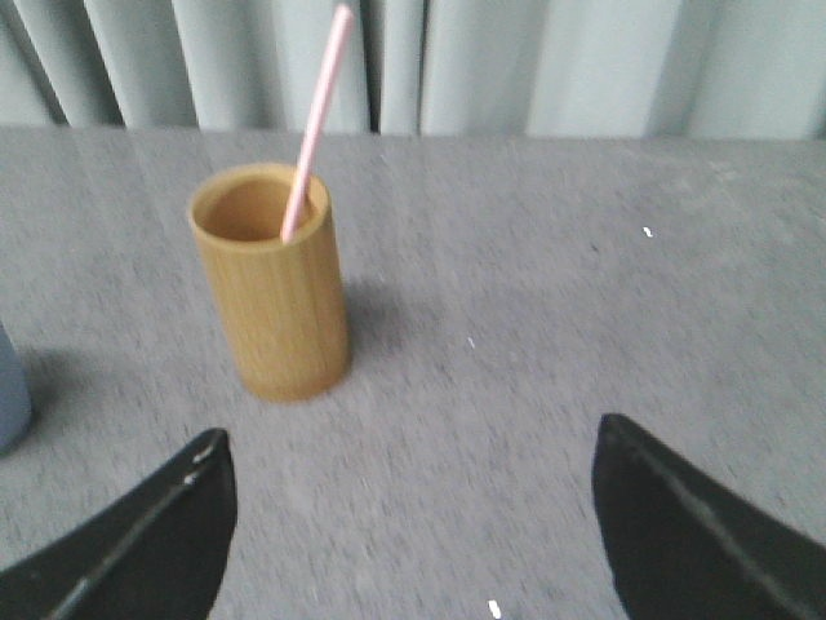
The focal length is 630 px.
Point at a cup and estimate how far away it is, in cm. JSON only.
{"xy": [276, 291], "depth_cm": 34.3}
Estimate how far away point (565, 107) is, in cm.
68.2
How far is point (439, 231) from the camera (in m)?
0.553
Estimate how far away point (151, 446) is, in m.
0.393
